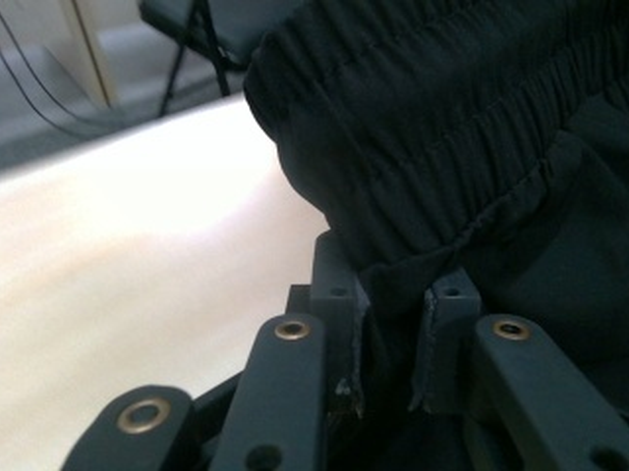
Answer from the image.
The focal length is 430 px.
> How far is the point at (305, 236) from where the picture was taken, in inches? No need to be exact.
12 inches
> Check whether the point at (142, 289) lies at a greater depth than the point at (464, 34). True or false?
true
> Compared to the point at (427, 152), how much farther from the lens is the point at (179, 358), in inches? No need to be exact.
6 inches
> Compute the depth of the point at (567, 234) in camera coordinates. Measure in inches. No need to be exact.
4 inches
